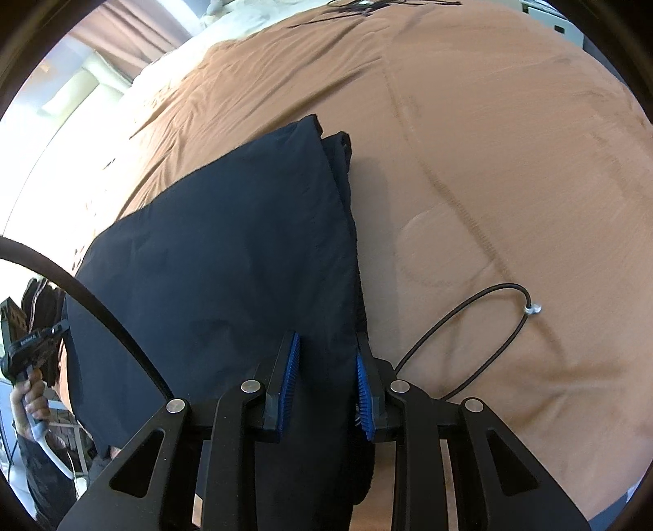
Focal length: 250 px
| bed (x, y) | 489,163 |
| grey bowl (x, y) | Can't see any grey bowl |
